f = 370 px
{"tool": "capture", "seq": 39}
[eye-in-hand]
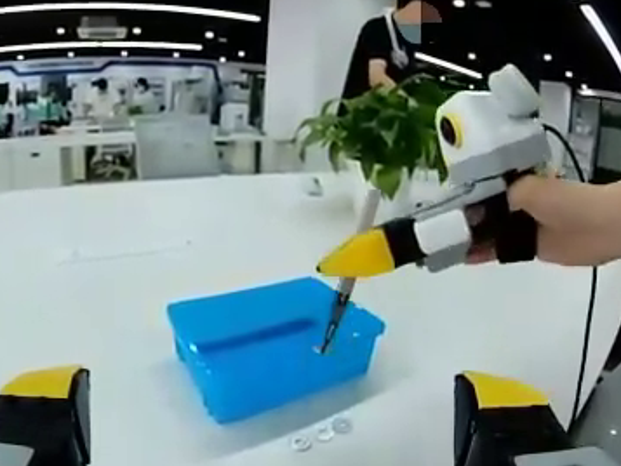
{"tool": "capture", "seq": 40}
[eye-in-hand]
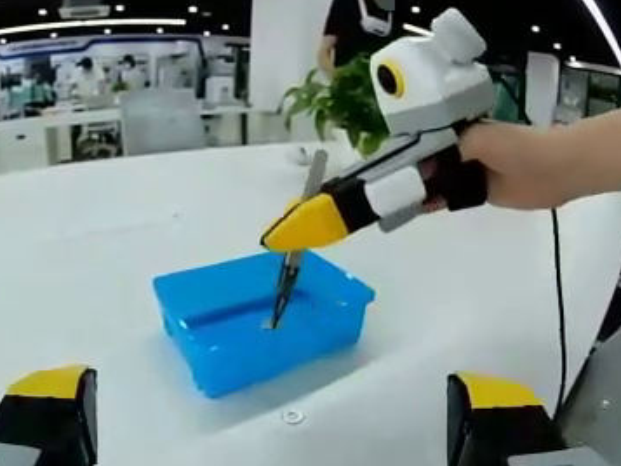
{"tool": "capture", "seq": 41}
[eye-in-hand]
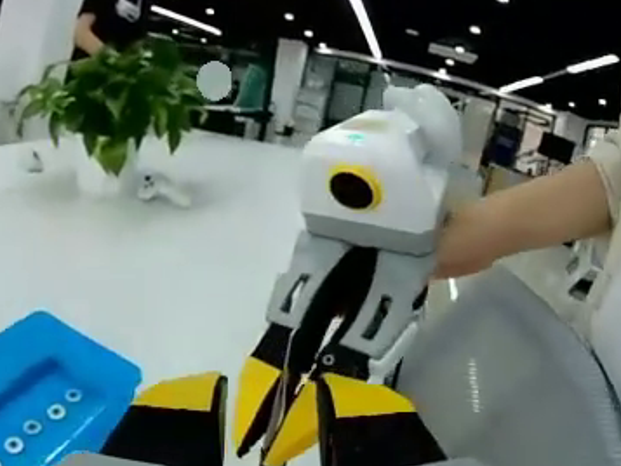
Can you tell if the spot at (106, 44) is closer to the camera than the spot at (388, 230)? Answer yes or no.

No.

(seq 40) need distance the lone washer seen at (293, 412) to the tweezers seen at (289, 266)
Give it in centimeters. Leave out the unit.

11.8

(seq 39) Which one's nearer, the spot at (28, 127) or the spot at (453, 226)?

spot at (453, 226)

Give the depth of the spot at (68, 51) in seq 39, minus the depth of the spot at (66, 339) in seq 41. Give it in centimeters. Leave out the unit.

368.5

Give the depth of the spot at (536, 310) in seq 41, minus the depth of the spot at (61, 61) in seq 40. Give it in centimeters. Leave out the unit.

-350.7

